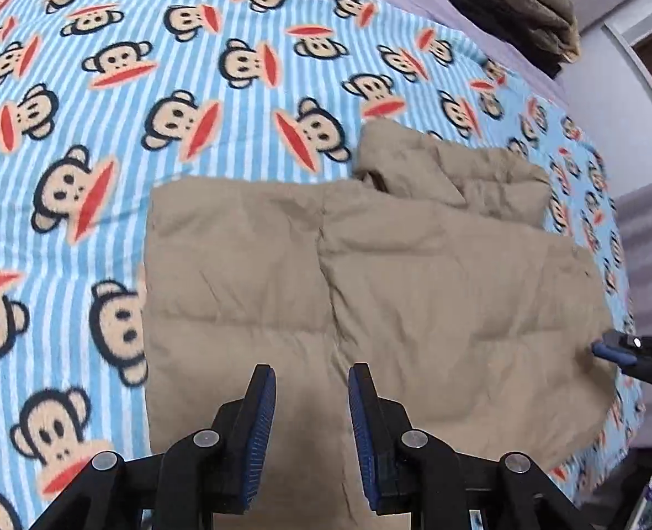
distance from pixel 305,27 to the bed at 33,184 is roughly 36.8 centimeters
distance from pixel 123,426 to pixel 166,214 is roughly 14.5 centimeters
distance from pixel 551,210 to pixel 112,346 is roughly 60.7 centimeters
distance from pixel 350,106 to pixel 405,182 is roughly 12.9 centimeters
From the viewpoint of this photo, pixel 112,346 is 19.6 centimeters away.
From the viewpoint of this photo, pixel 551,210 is 47.4 centimeters away.
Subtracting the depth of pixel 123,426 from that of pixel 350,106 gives 16.6 centimeters.
